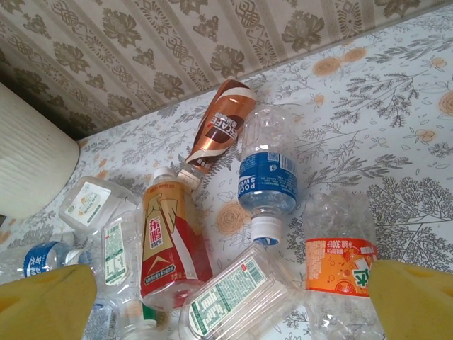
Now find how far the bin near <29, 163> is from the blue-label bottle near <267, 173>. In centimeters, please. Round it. 47 cm
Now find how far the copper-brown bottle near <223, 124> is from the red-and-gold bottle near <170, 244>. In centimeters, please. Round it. 18 cm
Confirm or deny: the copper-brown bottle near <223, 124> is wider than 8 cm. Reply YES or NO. NO
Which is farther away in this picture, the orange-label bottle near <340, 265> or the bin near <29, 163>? the bin
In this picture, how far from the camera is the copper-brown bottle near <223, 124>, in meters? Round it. 0.38 m
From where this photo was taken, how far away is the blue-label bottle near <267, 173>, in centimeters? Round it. 28 cm
